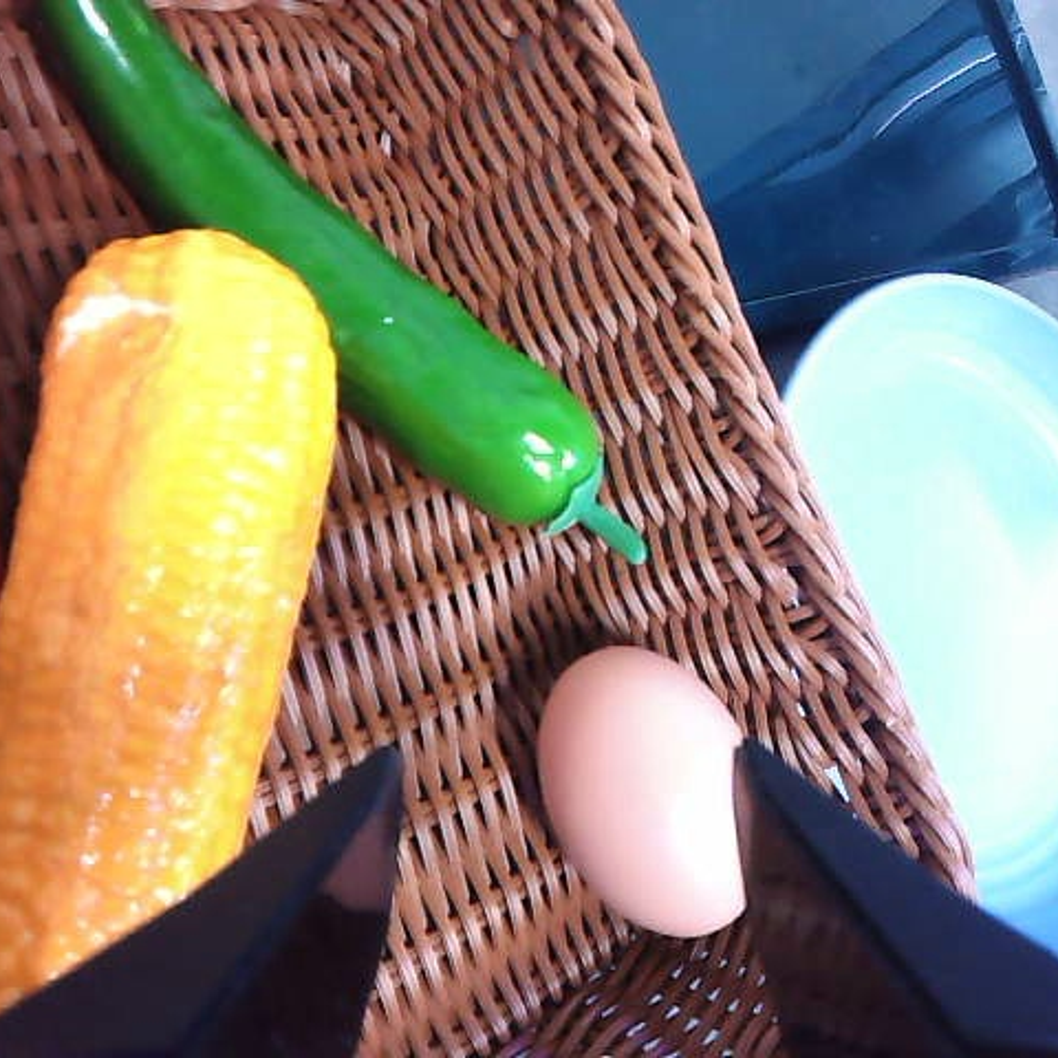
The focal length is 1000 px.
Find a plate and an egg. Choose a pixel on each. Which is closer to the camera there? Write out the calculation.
Plate: at (953, 417), depth: about 34.3 cm
Egg: at (638, 739), depth: about 20.0 cm
Depths: 20.0 < 34.3
Closer: egg
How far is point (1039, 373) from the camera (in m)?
0.365
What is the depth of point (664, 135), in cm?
21.4
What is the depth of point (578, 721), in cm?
20.4
